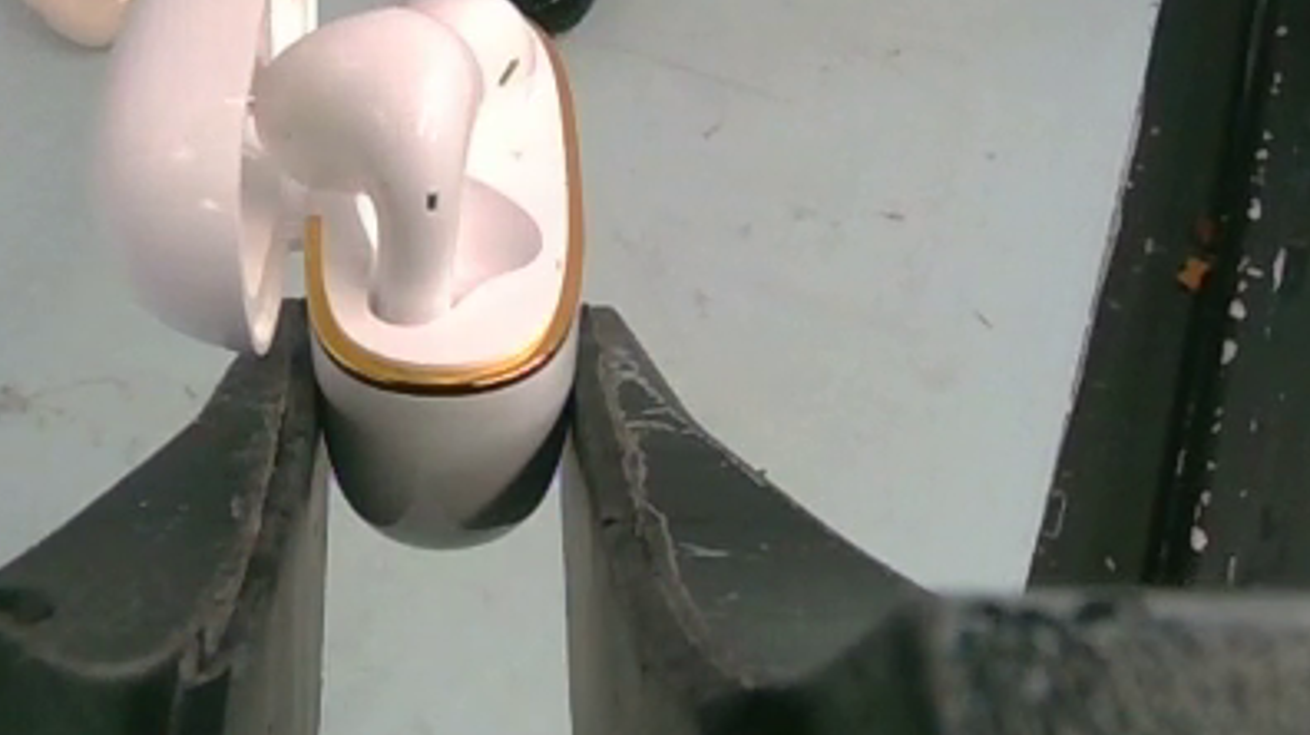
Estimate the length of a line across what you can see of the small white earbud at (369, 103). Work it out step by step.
Physical span ≈ 1.9 cm
Edge pixels: (318, 30), (458, 231)
Span in the image = sqrt((458 - 318)^2 + (231 - 30)^2) = 245 px
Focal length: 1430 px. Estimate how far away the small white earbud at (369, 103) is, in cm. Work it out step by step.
Depth = focal length * physical span / span in the image = 1430 * 1.9 / 245 = 11.1 cm
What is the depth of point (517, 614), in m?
0.349
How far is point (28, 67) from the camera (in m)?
0.464
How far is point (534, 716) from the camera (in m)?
0.335
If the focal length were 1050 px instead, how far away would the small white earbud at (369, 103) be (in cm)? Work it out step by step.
Depth = focal length * physical span / span in the image = 1050 * 1.9 / 245 = 8.1 cm
